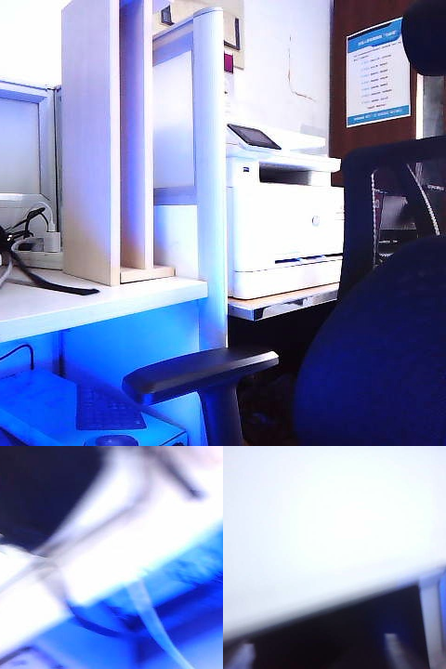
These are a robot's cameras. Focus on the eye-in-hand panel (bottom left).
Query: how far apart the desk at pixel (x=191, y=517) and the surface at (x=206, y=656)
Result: 0.89 m
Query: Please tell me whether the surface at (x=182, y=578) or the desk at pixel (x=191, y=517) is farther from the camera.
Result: The surface at (x=182, y=578)
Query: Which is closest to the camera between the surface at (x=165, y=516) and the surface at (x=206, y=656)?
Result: The surface at (x=165, y=516)
